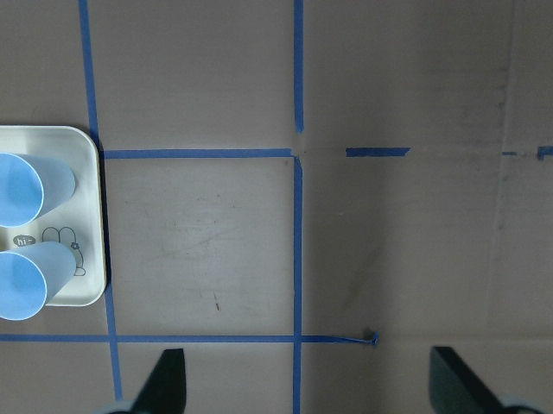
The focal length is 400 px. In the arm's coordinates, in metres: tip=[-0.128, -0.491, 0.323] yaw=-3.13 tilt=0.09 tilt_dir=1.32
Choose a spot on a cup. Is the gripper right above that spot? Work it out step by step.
Cup: pixel (35, 271)
Where the gripper would land: (295, 204)
Error right in the picture: about -0.283 m
Error up in the picture: about -0.060 m
Picture right, in the arm's axes = (cos(yaw), sin(yaw)) = (cos(-3.13), sin(-3.13)) = (-1.000, -0.012)
Picture up, in the arm's axes = (-sin(yaw), cos(yaw)) = (0.012, -1.000)
Move = error right * picture right + error up * picture up = -0.283 * (-1.000, -0.012) + (-0.060) * (0.012, -1.000) = (0.282, 0.063) m
Goal = tip + move = (-0.128, -0.491) + (0.282, 0.063) = (0.154, -0.428) m
Length of the move = sqrt(0.282^2 + 0.063^2) = 0.289 m
Lined up (within 0.02 m)? 0.289 >= 0.02, so no
